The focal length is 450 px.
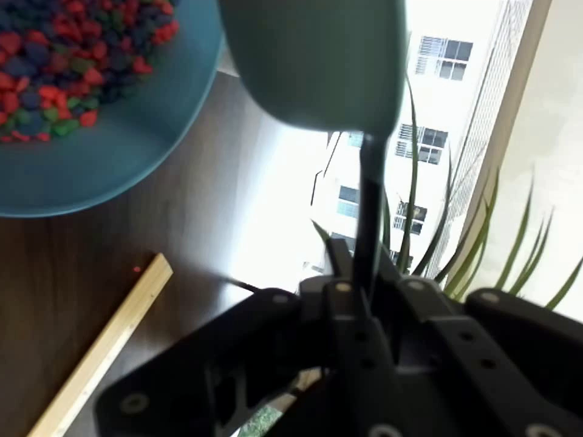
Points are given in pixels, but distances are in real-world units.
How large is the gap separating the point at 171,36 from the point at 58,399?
22.5 cm

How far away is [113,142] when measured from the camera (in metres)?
0.195

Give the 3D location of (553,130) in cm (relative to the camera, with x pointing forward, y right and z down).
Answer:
(105.4, 60.0, -20.3)

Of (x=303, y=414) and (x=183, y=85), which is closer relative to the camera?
(x=303, y=414)

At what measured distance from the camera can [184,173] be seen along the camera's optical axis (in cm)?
33.1

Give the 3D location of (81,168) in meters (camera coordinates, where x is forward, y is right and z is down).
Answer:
(0.172, -0.083, -0.020)

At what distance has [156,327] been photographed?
358 millimetres

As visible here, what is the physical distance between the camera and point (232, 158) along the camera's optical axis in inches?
15.38

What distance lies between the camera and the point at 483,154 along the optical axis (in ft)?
3.450

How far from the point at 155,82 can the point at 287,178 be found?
329mm

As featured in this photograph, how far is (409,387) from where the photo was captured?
9.0cm

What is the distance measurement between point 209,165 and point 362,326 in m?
0.279

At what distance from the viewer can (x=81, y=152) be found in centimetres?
17.8

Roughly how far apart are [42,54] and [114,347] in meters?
0.215

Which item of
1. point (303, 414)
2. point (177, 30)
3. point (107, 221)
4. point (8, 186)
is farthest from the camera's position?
point (107, 221)

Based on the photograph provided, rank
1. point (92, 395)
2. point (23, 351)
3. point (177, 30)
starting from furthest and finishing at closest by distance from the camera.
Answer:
point (92, 395)
point (23, 351)
point (177, 30)

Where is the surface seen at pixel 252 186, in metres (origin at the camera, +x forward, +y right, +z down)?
(0.444, -0.040, -0.033)

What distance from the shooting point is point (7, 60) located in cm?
14.8

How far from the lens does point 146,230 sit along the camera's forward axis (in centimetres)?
30.8

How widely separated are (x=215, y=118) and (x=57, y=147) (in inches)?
7.31

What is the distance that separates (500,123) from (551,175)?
17.4 centimetres

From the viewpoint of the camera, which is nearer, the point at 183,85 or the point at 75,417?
the point at 183,85

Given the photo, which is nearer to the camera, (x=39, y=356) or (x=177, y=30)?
(x=177, y=30)
